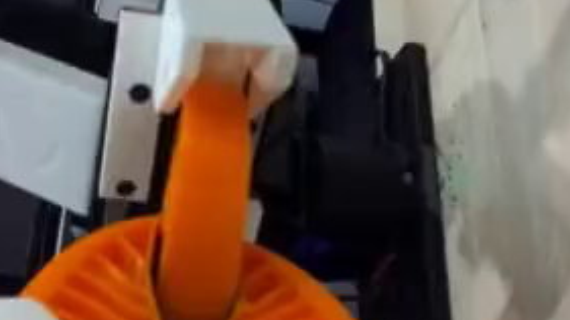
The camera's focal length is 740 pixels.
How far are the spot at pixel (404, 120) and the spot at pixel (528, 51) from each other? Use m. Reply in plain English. In the real scene, the spot at pixel (404, 120) and the spot at pixel (528, 51) are separated by 0.101m, point to point.
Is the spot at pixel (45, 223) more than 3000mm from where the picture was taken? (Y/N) N
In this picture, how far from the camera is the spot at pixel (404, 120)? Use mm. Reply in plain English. From the viewpoint of this photo, the spot at pixel (404, 120) is 472mm away.
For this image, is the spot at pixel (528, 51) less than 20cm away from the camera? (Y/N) N
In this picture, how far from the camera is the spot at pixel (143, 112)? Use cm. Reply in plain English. The distance from the camera to the spot at pixel (143, 112) is 27.1cm.
